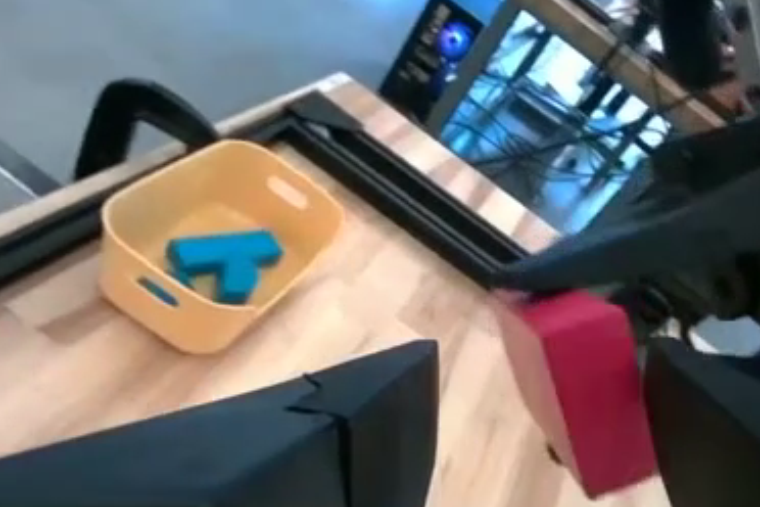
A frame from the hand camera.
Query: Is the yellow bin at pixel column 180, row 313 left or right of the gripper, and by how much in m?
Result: left by 0.183 m
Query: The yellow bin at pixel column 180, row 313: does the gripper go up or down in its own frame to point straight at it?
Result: down
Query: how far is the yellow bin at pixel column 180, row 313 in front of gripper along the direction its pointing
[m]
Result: 0.246 m
